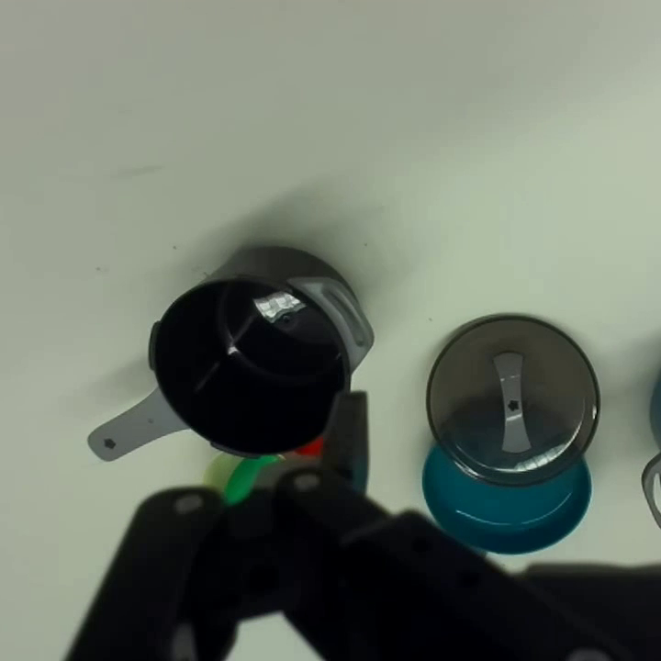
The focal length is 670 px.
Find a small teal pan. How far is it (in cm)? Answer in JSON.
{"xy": [508, 518], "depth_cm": 49.1}
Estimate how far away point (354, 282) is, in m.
0.446
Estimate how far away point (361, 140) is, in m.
0.414
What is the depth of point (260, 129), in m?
0.418
